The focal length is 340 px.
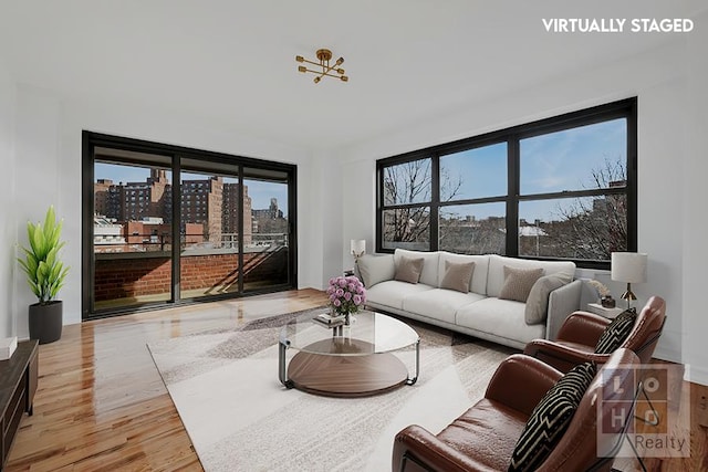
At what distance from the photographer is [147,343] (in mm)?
3471

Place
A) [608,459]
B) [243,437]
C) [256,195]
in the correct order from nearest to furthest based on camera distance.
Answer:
[608,459]
[243,437]
[256,195]

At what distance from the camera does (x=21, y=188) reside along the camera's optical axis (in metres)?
3.67

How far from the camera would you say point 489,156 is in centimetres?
457

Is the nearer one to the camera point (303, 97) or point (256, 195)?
point (303, 97)

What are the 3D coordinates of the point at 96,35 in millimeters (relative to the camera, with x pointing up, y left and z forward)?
(1633, 2098, 2732)

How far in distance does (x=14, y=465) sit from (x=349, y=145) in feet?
18.5

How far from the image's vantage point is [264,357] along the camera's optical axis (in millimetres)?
3082

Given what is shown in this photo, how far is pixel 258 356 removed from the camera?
10.2 ft

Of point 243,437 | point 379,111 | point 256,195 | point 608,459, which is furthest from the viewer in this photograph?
point 256,195

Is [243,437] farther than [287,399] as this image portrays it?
No

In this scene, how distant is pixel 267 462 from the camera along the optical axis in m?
1.72

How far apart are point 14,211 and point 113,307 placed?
1.64 metres

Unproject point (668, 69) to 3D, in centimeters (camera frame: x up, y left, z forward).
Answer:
(146, -274, 292)

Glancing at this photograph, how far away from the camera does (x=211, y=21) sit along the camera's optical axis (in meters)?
2.56

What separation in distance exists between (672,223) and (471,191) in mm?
2198

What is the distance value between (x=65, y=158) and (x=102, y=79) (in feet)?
4.01

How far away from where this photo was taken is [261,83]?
3.62 meters

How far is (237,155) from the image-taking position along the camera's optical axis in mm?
5555

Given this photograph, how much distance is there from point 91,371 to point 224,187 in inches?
139

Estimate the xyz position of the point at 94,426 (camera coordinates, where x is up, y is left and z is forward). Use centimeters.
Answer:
(-116, 158, 204)

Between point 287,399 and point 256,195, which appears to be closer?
point 287,399

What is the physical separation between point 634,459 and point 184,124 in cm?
573
